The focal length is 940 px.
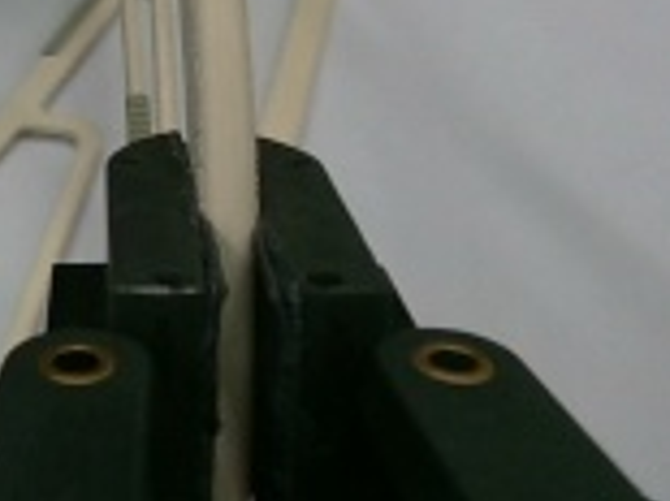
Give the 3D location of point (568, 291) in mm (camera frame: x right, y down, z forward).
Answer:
(56, 9, 254)

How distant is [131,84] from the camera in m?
0.275

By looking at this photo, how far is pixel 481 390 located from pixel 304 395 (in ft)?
0.047

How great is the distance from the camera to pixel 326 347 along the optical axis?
0.077m

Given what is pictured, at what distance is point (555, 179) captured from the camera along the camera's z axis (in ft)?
0.900

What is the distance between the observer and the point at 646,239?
0.265 m

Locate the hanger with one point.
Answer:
(205, 2)

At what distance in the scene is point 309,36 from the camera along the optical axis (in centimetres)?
29.7

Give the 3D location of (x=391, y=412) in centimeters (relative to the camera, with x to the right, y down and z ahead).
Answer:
(0.4, 1.2, 7.2)

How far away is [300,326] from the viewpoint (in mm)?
76

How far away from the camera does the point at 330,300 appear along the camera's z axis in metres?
0.076

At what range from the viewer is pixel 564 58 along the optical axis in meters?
0.301

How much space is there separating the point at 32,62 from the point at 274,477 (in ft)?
0.780

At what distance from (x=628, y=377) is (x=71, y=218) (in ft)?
0.471
